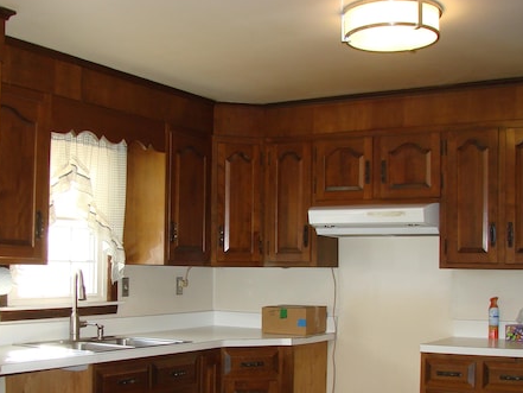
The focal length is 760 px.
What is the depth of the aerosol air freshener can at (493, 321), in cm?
447.3
